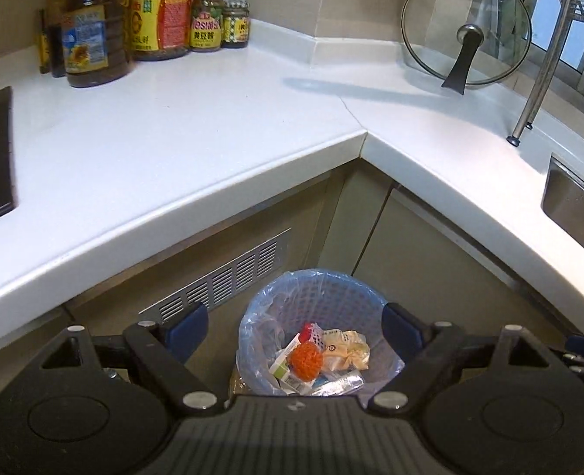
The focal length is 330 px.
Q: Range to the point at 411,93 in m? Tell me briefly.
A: It's 0.549 metres away.
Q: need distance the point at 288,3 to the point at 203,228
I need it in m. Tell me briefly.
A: Looks like 0.496 metres.
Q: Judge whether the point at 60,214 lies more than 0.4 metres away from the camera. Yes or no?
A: No
